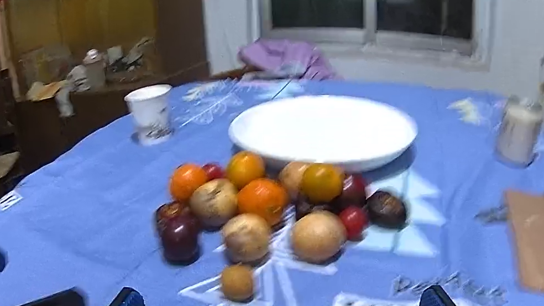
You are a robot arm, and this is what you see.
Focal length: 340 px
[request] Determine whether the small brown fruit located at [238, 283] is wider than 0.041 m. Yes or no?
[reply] no
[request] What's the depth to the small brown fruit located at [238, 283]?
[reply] Depth: 9.4 in.
